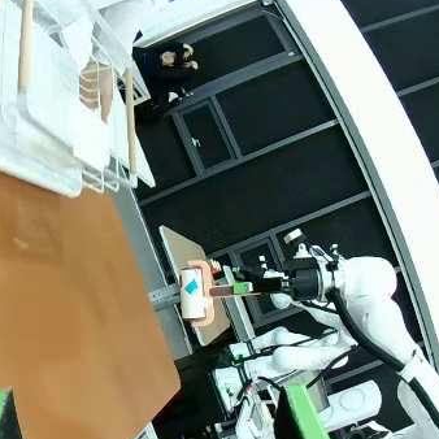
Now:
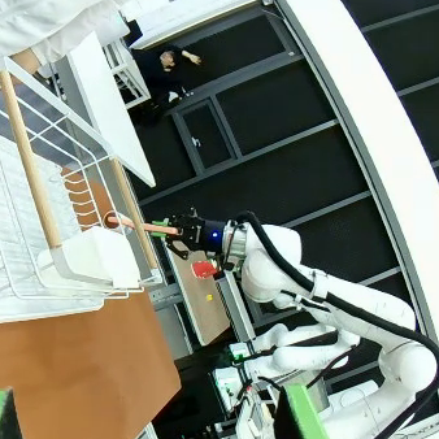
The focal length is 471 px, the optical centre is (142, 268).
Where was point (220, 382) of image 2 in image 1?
[220, 382]
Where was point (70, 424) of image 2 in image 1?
[71, 423]
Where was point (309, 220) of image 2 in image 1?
[309, 220]
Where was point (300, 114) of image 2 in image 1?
[300, 114]
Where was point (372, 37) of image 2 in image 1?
[371, 37]
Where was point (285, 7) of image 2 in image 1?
[284, 7]
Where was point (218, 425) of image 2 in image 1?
[218, 425]
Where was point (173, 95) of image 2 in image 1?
[173, 95]
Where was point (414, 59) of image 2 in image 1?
[414, 59]
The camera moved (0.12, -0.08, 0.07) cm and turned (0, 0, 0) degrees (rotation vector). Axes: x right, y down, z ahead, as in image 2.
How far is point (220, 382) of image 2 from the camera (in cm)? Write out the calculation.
In image 1: (220, 382)
Lens distortion: small
Corrected for the turn = (220, 382) rotated by (0, 0, 0) degrees = (220, 382)
Disparity in x = 220 - 220 = 0 px, too small to triangulate
Depth: about 206.6 cm
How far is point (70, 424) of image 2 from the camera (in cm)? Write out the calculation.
In image 1: (71, 423)
Lens distortion: too large to triangulate
Depth: about 62.2 cm
